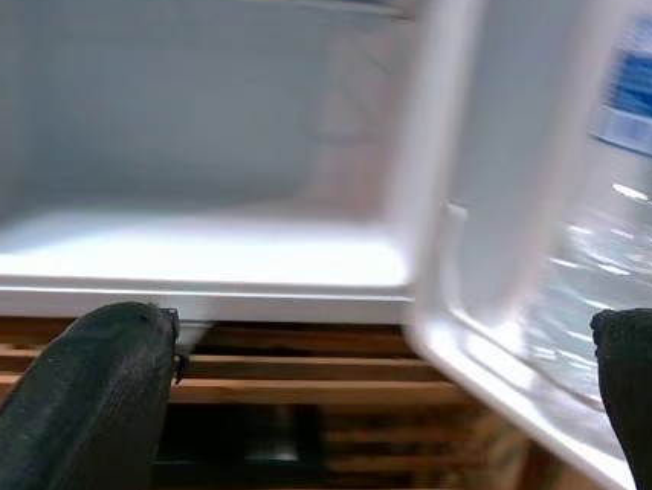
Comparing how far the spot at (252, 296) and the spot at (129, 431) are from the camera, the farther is the spot at (252, 296).
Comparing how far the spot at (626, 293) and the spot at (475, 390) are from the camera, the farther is the spot at (475, 390).
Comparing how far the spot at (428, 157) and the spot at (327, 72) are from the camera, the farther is the spot at (327, 72).
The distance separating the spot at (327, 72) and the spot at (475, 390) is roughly 36.2 cm.
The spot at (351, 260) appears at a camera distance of 50.3 cm.
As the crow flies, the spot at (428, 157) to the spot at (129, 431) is 38.2 cm.
